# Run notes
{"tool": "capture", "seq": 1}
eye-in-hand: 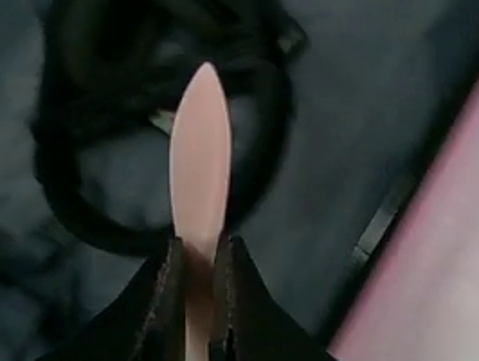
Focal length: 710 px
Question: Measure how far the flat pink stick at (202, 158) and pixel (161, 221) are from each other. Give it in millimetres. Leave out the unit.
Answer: 256

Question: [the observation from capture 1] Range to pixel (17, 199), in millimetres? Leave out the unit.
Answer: 435

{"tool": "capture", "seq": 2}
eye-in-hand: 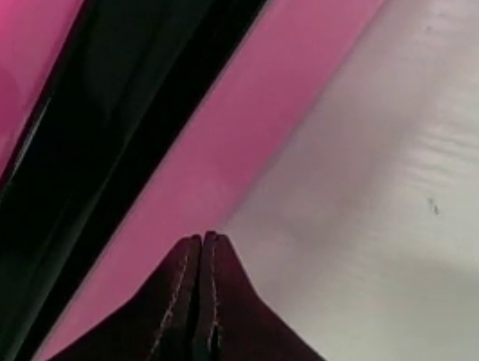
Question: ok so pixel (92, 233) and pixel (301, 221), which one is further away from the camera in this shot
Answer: pixel (301, 221)

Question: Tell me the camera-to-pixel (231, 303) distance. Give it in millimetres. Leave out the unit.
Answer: 105

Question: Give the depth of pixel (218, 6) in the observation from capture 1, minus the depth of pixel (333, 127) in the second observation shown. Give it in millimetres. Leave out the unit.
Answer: 118

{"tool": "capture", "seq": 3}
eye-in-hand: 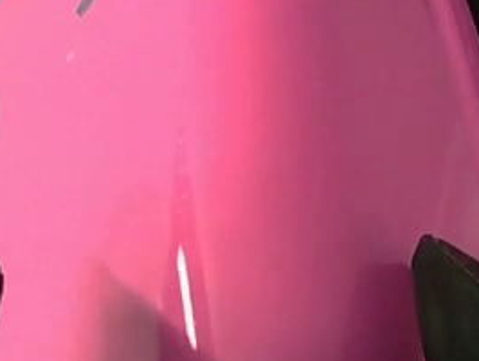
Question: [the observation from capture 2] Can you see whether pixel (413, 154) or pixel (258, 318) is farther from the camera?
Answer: pixel (413, 154)

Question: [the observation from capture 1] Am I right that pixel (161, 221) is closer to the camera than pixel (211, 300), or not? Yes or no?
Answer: No

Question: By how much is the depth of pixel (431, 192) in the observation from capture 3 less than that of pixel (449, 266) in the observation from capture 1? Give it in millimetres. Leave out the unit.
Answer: 182

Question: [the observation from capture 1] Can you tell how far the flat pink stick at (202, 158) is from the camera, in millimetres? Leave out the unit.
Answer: 146

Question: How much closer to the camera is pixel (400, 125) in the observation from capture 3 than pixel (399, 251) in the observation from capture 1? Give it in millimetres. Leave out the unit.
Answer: 189

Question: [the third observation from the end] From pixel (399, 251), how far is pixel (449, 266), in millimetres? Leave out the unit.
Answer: 26

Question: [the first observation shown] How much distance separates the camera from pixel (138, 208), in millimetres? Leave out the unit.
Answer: 404

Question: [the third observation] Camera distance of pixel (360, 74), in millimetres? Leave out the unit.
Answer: 191

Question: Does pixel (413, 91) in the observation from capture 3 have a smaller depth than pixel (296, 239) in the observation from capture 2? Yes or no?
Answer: Yes

